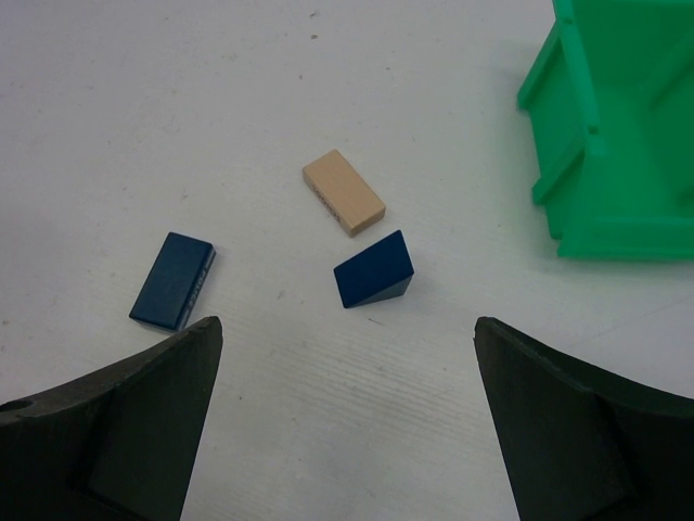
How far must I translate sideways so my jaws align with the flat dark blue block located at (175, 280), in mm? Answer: Left: 108 millimeters.
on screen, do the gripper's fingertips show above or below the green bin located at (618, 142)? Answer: Below.
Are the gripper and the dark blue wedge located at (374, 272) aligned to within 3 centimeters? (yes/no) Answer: No.
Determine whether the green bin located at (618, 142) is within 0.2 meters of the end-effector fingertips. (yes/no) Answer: No.
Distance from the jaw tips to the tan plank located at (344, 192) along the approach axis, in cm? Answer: About 14.0 centimeters.
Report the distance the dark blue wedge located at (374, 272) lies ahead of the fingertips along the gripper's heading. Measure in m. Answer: About 0.079 meters.
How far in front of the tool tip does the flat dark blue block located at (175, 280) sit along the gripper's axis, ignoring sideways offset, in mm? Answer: About 77 millimeters.
